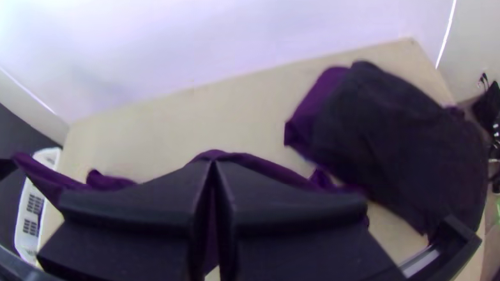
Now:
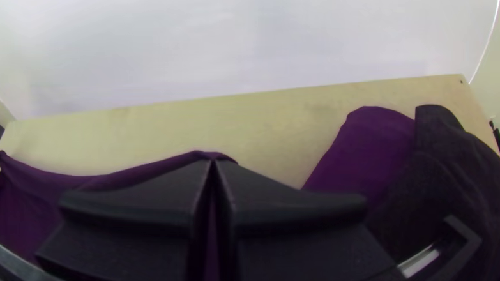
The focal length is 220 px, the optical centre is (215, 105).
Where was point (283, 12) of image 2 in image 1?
[282, 15]
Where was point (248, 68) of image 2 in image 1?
[266, 52]
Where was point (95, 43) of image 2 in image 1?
[157, 48]
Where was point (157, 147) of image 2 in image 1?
[221, 105]
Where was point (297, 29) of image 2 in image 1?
[293, 23]
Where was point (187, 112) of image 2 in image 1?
[234, 83]
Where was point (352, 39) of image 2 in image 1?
[331, 24]
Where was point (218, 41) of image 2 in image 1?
[244, 38]
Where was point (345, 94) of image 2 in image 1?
[324, 60]
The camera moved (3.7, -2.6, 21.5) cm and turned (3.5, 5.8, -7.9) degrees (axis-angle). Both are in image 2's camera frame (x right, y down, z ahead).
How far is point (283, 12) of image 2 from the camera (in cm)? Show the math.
Match in image 1: (282, 15)
Lens distortion: too large to triangulate
Depth by eye ≈ 31.6 cm
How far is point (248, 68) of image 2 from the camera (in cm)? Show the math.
Match in image 1: (266, 52)
Lens distortion: small
Corrected for the turn = (266, 52) rotated by (-3.5, -5.8, 7.9) degrees = (248, 73)
Parallax in y = 73 - 68 = 5 px, too small to triangulate
Depth by eye ≈ 41.0 cm
